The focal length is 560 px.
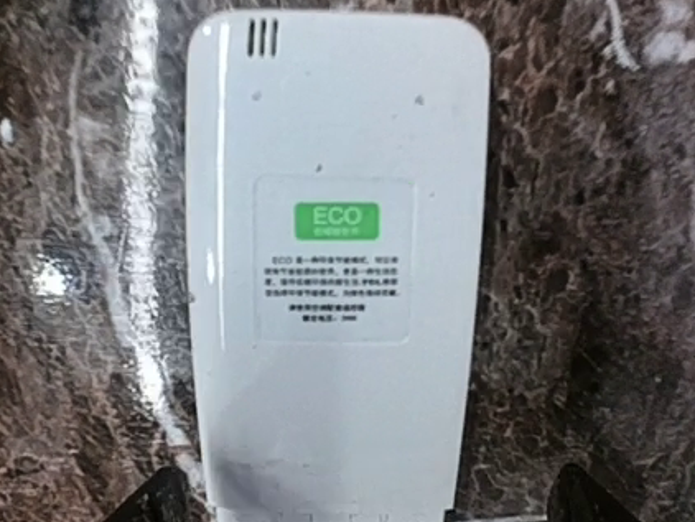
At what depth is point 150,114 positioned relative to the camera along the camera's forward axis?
110mm

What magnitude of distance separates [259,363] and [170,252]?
0.03 meters

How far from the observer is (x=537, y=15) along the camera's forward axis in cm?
10.7

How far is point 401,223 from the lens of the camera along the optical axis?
99 mm

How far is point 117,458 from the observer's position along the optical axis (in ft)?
0.43

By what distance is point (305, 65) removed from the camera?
92 mm

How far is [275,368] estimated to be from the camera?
4.14 inches

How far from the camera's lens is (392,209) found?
0.10m

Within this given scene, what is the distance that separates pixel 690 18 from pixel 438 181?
0.08m

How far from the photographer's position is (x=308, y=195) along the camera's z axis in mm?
97

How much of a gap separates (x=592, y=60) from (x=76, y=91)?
0.11 metres

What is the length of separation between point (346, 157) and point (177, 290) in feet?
0.17

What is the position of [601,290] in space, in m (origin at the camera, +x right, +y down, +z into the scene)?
(0.059, 0.008, 0.122)

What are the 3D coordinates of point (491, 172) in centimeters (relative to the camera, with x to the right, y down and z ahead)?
(3.0, -1.8, 11.5)

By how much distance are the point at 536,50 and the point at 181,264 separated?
88mm

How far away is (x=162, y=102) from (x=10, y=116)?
38mm

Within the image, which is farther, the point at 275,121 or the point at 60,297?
the point at 60,297

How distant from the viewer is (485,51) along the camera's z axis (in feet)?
0.30

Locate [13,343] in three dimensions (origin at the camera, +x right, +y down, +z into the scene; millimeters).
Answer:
(-82, 22, 123)

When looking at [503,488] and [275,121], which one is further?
[503,488]
